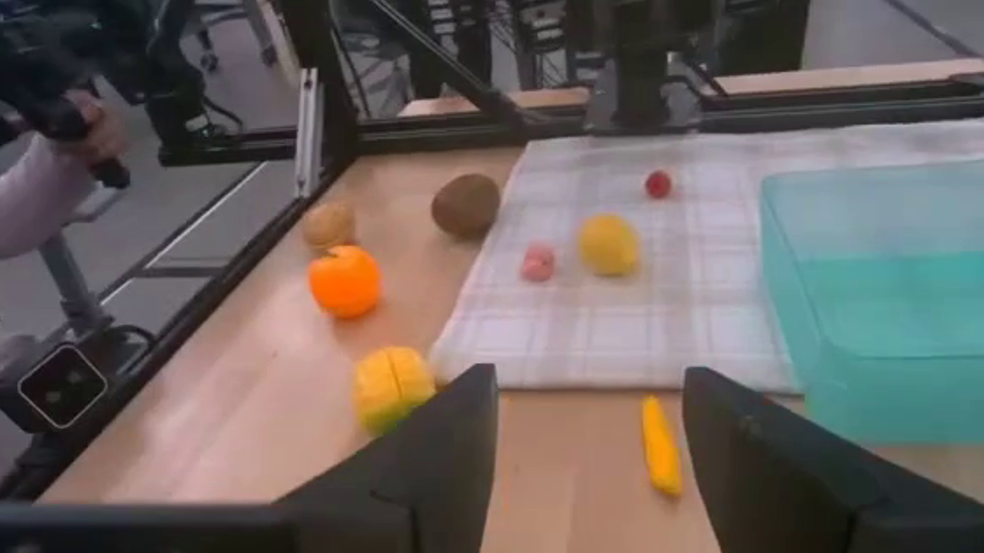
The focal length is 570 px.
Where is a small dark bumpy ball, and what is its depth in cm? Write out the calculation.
Pixel: (464, 202)
Edge pixels: (433, 206), (498, 206)
Size in pixels = 498 - 433 = 65 px
Actual size ≈ 5.7 cm
Depth = focal length * actual size / size in pixels = 570 * 5.7 / 65 = 50.0 cm
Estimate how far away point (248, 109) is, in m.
0.814
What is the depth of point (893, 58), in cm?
281.5
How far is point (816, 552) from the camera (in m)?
0.066
